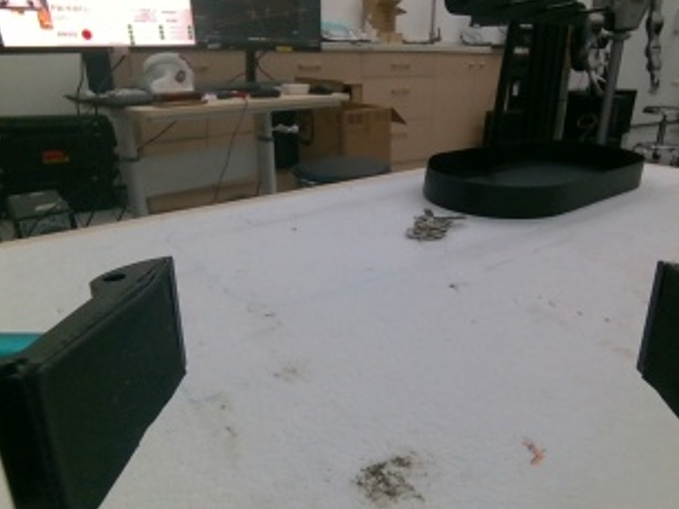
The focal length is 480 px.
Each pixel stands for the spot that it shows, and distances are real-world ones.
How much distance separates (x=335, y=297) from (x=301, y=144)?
232.9 centimetres

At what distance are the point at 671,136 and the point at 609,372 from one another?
5174mm

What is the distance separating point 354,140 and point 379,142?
5.80 inches

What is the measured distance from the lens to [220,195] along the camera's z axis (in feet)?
7.032

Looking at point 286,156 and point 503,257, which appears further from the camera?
point 286,156

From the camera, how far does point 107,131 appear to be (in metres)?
2.474

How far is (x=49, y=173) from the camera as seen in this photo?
2427 mm

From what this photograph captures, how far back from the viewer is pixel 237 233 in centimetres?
39.4

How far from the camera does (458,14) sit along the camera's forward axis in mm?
443

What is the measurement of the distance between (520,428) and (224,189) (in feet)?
6.774

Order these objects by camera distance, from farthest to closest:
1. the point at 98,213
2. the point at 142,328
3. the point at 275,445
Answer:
the point at 98,213
the point at 275,445
the point at 142,328

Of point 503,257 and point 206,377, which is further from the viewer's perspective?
point 503,257

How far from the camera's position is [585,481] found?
0.162 meters

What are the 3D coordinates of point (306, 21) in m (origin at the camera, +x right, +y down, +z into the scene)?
(-0.130, -0.932, 1.915)

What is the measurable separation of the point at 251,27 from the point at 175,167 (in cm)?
61.3

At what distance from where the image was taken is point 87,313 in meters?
0.072

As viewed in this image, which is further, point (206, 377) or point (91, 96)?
point (91, 96)

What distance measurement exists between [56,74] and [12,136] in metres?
0.574

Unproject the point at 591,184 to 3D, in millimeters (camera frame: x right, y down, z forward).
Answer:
(242, -67, 447)

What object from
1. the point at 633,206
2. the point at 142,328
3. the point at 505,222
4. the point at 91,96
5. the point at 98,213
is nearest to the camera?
the point at 142,328

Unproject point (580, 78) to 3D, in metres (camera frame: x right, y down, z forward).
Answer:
(1.889, -1.378, 3.644)

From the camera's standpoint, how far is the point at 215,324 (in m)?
0.264

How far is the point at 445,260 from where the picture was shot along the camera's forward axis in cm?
33.9
